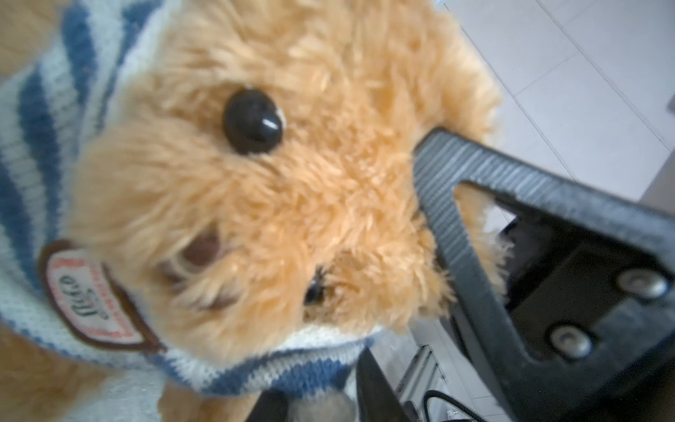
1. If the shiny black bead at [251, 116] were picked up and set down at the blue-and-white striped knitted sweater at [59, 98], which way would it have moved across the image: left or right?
left
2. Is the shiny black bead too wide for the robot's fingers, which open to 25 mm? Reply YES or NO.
NO
